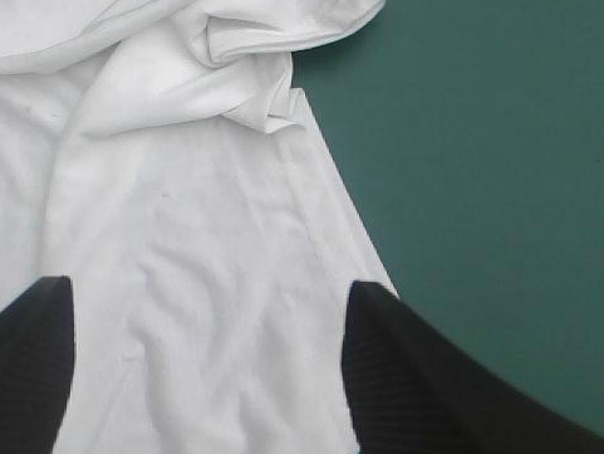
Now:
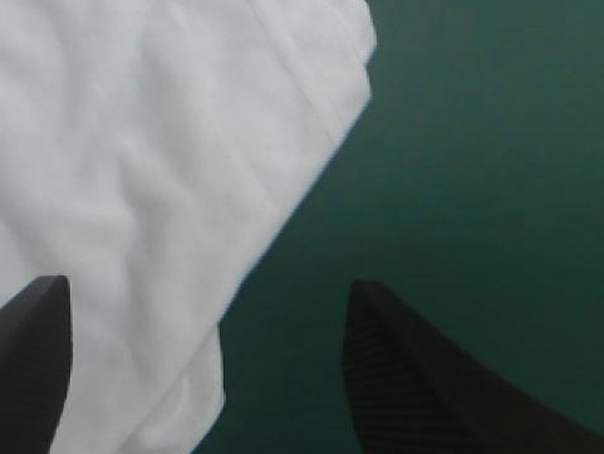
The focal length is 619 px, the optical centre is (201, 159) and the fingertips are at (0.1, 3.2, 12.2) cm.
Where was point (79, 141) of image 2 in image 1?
[216, 376]
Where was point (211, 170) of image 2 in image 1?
[304, 413]
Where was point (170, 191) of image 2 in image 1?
[274, 423]
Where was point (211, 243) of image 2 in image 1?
out of view
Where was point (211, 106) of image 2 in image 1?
[307, 366]
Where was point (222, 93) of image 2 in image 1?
[315, 358]
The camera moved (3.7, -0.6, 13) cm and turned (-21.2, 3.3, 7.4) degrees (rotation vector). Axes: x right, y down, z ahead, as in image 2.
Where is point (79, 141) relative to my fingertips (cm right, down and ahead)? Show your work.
In image 1: (216, 376)
Lens distortion: small
Corrected for the turn = (216, 376) rotated by (21.2, -3.3, -7.4) degrees = (192, 138)
Shift in x = 192 - 79 = 113 px
Pixels from centre = 192 - 201 = -9 px
Depth = (focal length · move right - pixels from centre · move ahead) / shift = (619 · 3.7 - (-9) · 13) / 113 = (2290.3 - (-117)) / 113 = 2407.3 / 113 = 21.3 cm
Right of the camera = (x - centre x) · depth / focal length = (79 - 201) · 21.3 / 619 = -4.2 cm
Down from the camera = (y - centre y) · depth / focal length = (141 - 159) · 21.3 / 619 = -0.6 cm
Offset = (right, down, depth) - fingertips = (-4.2, -0.6, 21.3) - (0.1, 3.2, 12.2) = (-4.3, -3.8, 9.1) cm
If I closed now, would that point be between the fingertips? no
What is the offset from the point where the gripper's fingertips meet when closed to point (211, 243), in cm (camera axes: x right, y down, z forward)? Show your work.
In image 1: out of view, so can't triangulate
Estimated depth ≈ 22.7 cm
Right of the camera = (x - centre x) · depth / focal length = (211 - 201) · 22.7 / 619 = 0.4 cm
Down from the camera = (y - centre y) · depth / focal length = (243 - 159) · 22.7 / 619 = 3.1 cm
Offset = (right, down, depth) - fingertips = (0.4, 3.1, 22.7) - (0.1, 3.2, 12.2) = (0.3, -0.1, 10.5) cm
If I closed now, would that point be between the fingertips? no
